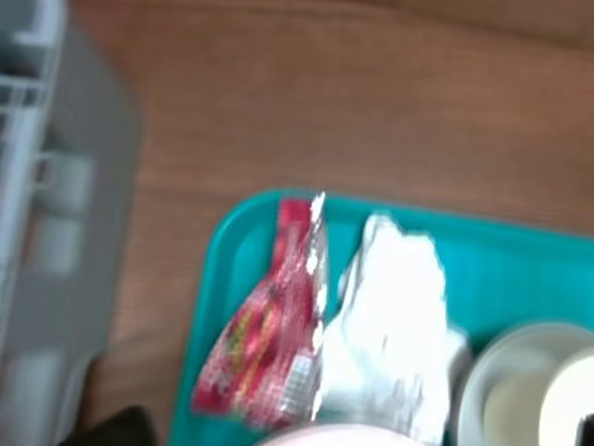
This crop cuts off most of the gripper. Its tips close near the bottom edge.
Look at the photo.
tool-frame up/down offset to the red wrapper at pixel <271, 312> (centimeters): 7.6 down
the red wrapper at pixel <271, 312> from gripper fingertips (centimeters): 19.1
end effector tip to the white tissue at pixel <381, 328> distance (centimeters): 18.2
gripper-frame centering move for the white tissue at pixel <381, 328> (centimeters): 0.8 right, then 8.4 down
